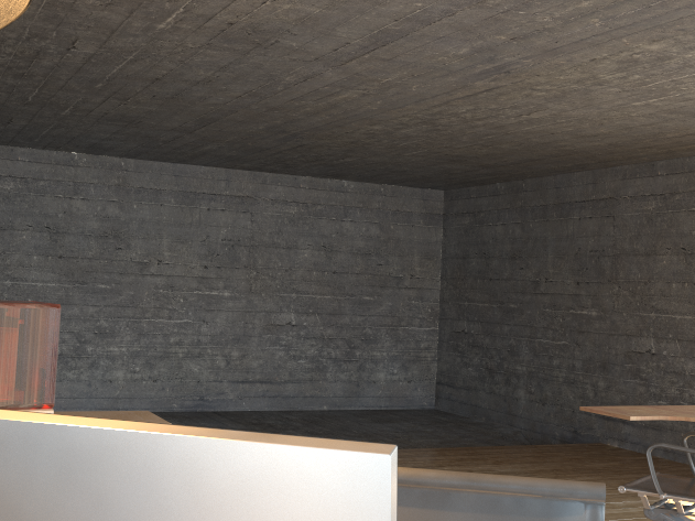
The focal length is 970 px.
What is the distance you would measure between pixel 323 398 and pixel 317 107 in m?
5.00

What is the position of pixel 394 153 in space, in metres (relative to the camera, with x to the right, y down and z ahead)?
(0.43, -0.96, 8.72)

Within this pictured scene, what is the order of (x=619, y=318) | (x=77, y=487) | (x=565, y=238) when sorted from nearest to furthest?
1. (x=77, y=487)
2. (x=619, y=318)
3. (x=565, y=238)

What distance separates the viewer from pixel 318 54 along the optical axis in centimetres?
515

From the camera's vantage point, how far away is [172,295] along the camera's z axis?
10.2 metres

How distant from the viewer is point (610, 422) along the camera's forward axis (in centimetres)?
874

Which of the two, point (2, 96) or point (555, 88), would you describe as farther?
point (2, 96)

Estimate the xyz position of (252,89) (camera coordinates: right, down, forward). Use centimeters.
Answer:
(-60, -109, 617)

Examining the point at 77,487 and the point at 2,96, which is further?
the point at 2,96

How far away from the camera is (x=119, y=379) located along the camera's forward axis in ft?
32.8

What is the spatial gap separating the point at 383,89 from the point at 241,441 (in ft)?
17.0

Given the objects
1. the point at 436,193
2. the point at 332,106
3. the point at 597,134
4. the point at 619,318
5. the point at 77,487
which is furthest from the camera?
the point at 436,193

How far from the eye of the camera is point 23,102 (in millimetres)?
7073

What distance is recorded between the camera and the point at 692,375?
7.88 m

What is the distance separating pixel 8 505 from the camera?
40.8 inches

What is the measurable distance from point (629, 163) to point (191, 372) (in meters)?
4.93

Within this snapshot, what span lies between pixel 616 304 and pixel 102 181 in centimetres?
519

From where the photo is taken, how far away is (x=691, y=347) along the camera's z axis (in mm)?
7904

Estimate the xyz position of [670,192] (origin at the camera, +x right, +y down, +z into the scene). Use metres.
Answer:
(2.74, -0.58, 8.20)

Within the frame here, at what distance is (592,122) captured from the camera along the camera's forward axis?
22.1 ft

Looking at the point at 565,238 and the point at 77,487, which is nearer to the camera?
the point at 77,487

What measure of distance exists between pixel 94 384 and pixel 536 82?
6099mm

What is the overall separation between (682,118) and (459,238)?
497cm
